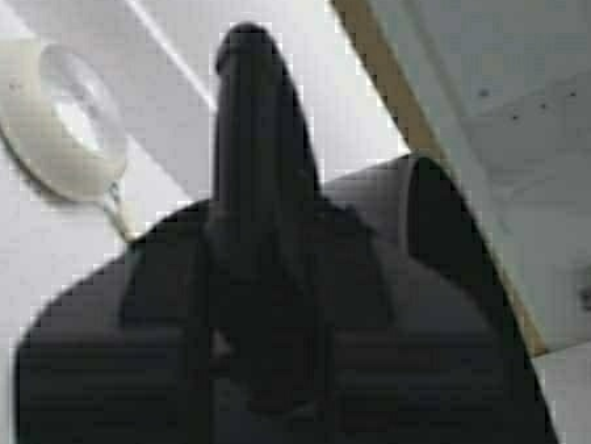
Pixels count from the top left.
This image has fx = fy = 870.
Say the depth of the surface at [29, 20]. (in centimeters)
75.6
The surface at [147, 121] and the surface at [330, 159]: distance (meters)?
0.218
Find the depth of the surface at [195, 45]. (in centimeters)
81.4
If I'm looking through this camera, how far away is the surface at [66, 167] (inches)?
27.1
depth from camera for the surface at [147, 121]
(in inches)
33.6
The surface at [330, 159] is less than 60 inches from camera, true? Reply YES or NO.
YES
